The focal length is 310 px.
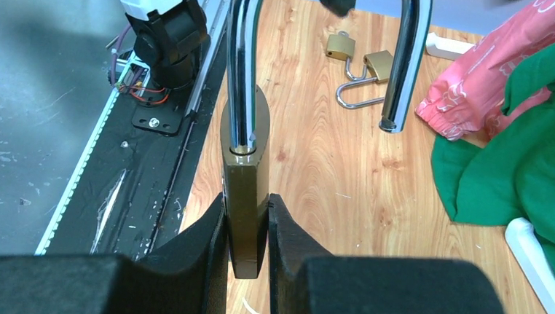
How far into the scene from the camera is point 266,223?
0.113 metres

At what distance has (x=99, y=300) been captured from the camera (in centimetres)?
3.1

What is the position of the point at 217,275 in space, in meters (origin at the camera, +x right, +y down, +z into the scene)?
(-0.016, 0.032, 0.083)

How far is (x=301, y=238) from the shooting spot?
0.091m

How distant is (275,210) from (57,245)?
379 mm

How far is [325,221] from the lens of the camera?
0.432 m

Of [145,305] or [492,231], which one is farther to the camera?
[492,231]

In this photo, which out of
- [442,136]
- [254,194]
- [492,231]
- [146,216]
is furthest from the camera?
[442,136]

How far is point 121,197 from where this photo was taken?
0.405 m

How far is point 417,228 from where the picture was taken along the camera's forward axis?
1.459 ft

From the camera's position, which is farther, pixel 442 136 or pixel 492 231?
pixel 442 136

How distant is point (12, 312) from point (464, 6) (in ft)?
2.564

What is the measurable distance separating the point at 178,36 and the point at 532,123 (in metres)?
0.437

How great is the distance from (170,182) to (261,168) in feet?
1.194

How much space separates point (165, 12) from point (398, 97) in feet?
1.124

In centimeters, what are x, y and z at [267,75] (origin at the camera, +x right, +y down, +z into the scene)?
(-1.7, -13.5, 52.3)

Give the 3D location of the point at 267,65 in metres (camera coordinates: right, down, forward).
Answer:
(-0.017, -0.155, 0.533)

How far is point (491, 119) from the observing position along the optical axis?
0.492 metres

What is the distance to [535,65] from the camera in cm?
31.4

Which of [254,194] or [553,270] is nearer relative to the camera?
[254,194]

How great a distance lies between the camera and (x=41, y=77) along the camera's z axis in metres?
0.463

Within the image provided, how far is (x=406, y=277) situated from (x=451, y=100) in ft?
1.610

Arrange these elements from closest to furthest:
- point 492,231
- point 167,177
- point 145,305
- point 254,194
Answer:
1. point 145,305
2. point 254,194
3. point 167,177
4. point 492,231
